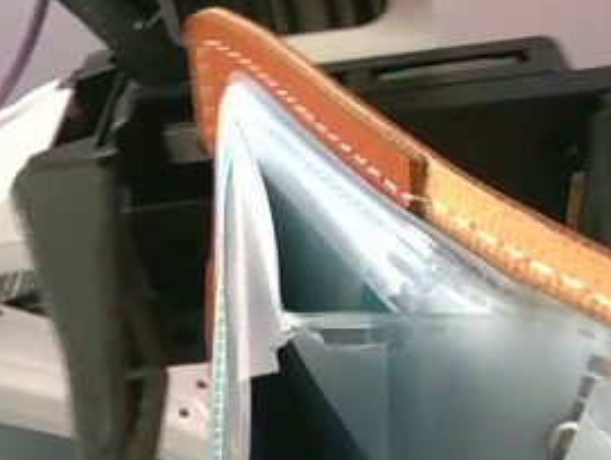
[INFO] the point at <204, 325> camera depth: 21.9 centimetres
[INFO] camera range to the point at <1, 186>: 31.8 centimetres
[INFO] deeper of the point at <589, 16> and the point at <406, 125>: the point at <589, 16>
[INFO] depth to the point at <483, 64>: 19.6 centimetres
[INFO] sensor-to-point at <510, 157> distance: 19.3 centimetres
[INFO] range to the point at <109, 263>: 17.0 centimetres
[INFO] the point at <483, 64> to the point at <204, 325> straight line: 8.8 centimetres
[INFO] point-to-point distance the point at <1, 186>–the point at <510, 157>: 19.8 centimetres
